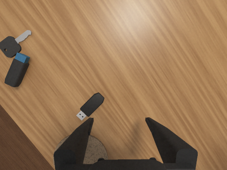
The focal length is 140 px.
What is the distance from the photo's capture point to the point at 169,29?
202 mm

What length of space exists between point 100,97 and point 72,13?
5.15 inches

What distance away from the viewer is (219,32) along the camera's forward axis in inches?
8.00

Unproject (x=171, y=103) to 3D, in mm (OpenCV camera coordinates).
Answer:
(92, 29, 215)

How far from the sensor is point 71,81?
8.23 inches

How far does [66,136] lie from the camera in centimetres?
21.9

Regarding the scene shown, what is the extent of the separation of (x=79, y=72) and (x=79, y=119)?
0.250 feet

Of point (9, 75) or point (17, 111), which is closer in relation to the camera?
point (9, 75)

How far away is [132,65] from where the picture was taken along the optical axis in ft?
0.68

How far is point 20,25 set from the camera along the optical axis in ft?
0.65

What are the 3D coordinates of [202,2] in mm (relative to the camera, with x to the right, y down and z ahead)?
(131, -121, 198)

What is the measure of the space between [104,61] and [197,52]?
0.14 m

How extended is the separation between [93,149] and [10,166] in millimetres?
1383

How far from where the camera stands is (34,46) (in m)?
0.20

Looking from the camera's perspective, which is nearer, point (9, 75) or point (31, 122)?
point (9, 75)

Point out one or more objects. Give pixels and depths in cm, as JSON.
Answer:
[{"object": "key", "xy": [13, 44], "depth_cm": 19.8}, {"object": "USB stick", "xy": [90, 106], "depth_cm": 20.4}, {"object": "plug", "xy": [17, 70], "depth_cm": 19.1}]

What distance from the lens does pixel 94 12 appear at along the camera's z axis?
0.20 m
